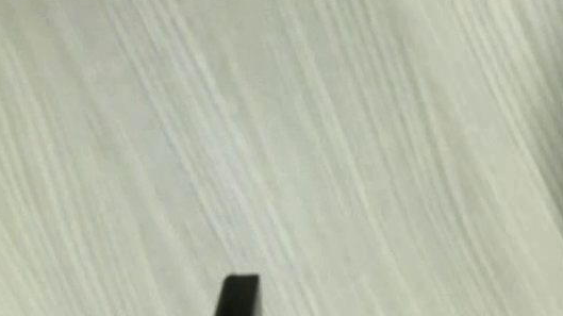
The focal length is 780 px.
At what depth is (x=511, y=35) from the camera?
337mm

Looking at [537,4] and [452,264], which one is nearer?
[537,4]

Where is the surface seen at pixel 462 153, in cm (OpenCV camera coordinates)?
(8.2, -0.2, 35.2)

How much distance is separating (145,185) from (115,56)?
64 mm

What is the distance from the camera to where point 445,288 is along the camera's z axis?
0.368 m

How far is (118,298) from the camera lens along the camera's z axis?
1.368 ft

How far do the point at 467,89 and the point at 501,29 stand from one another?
2.9 centimetres

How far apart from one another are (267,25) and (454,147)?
4.01 inches

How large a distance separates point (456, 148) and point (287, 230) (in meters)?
0.091

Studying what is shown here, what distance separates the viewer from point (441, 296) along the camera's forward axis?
0.369 meters

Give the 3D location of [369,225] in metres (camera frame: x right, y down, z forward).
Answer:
(0.043, 0.032, 0.371)

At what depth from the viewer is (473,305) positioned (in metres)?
0.366

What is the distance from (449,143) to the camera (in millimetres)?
353

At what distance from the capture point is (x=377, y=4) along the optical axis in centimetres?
34.9

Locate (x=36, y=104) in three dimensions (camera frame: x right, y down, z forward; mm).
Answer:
(-122, -26, 404)

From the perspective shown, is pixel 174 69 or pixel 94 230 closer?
pixel 174 69

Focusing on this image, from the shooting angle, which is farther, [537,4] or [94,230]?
[94,230]

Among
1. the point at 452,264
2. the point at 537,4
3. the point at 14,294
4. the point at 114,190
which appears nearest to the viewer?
the point at 537,4

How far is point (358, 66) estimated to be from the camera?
1.168ft

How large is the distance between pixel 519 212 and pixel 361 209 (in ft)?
0.241

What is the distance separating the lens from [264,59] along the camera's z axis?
0.367 meters

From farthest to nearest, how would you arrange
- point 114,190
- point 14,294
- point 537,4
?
point 14,294 → point 114,190 → point 537,4

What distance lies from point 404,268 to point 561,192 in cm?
8.1
